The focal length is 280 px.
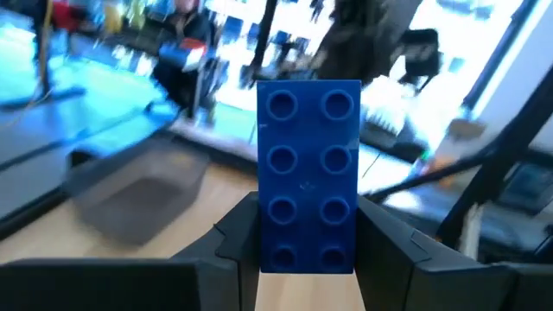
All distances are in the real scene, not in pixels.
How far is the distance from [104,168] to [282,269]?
514mm

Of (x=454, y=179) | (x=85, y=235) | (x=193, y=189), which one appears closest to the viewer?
(x=85, y=235)

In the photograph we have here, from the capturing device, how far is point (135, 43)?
1.881 meters

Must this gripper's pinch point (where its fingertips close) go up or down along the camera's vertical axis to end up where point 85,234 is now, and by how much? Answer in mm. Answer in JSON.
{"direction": "down", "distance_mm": 99}

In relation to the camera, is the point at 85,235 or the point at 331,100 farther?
the point at 85,235

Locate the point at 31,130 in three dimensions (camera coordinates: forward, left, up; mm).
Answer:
(2150, 1928, 210)

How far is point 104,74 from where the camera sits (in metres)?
3.580

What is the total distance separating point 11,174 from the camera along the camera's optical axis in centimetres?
170.0

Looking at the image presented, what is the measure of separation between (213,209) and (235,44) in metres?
3.054

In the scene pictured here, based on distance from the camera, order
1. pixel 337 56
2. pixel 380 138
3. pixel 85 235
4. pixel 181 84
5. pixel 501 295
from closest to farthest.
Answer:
1. pixel 501 295
2. pixel 337 56
3. pixel 85 235
4. pixel 380 138
5. pixel 181 84

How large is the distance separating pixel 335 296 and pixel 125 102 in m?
3.246

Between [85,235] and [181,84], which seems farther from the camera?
[181,84]

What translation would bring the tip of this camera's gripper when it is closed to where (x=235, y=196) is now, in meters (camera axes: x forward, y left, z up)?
(0.507, 0.106, -0.066)

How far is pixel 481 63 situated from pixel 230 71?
283.7 centimetres

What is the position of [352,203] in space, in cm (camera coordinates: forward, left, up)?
(9.0, -2.4, -1.5)

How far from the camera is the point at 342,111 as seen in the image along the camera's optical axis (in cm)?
8.7

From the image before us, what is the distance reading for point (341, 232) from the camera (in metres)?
0.090

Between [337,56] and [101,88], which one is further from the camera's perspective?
[101,88]

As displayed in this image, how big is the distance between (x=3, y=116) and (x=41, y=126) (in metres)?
0.299

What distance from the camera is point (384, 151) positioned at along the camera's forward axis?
1003mm

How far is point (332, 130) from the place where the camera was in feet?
0.286

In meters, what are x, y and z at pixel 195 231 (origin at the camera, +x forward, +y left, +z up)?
(0.498, 0.149, -0.131)

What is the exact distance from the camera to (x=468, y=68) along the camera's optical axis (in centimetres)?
309.5

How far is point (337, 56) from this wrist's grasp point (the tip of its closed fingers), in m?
0.272

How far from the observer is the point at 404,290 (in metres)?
0.063

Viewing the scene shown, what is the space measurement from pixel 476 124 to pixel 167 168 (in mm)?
3270

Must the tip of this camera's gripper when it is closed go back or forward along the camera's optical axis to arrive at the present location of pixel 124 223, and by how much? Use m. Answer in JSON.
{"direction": "forward", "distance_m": 0.281}
